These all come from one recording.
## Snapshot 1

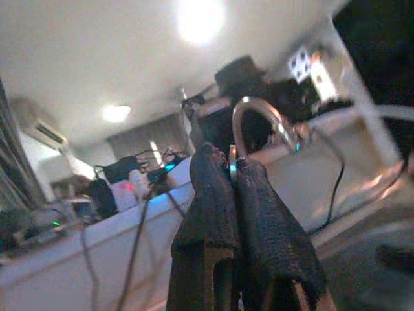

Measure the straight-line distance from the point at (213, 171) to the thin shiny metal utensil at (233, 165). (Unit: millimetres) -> 10 mm
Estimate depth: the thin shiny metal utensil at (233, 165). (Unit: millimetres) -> 93 mm
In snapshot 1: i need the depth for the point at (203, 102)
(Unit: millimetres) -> 759 mm
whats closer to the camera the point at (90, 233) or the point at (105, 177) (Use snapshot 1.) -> the point at (90, 233)
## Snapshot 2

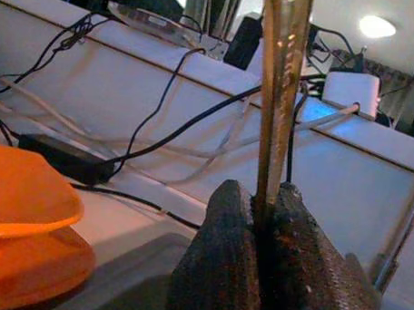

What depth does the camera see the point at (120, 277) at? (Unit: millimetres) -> 325 mm
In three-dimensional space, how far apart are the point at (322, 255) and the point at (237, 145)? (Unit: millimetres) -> 423 mm
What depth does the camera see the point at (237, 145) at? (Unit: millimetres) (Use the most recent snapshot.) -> 486 mm
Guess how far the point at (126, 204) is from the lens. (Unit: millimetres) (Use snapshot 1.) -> 558 mm
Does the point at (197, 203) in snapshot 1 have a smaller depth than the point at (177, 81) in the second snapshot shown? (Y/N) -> Y
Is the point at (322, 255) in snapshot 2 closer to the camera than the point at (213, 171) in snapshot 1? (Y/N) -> Y
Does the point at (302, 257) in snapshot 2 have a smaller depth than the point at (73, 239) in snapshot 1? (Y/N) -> Y
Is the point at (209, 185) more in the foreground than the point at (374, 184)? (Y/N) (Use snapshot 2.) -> N
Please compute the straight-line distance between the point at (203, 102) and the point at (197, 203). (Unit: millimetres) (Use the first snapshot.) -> 709 mm
